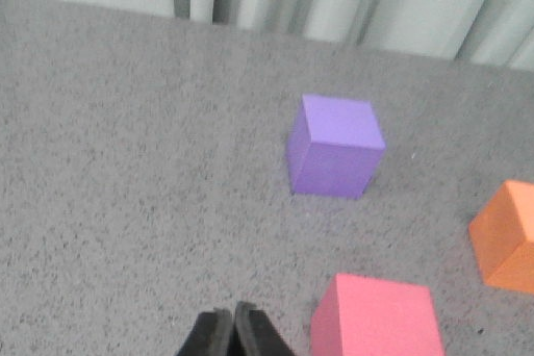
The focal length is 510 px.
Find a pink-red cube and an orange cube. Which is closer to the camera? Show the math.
Pink-red cube: at (377, 346), depth ≈ 28.7 cm
Orange cube: at (515, 233), depth ≈ 37.5 cm
Comparison: 28.7 < 37.5
Answer: pink-red cube
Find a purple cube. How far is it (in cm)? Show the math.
Pixel: (335, 143)
Edge pixels: (331, 195), (340, 99)
Size in the image = sqrt((340 - 331)^2 + (195 - 99)^2) = 96 px
True size ≈ 8.1 cm
Depth = focal length * true size / size in the image = 510 * 8.1 / 96 = 43.0 cm
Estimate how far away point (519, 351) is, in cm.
37.1
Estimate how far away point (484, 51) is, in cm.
63.9
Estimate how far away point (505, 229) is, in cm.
39.0
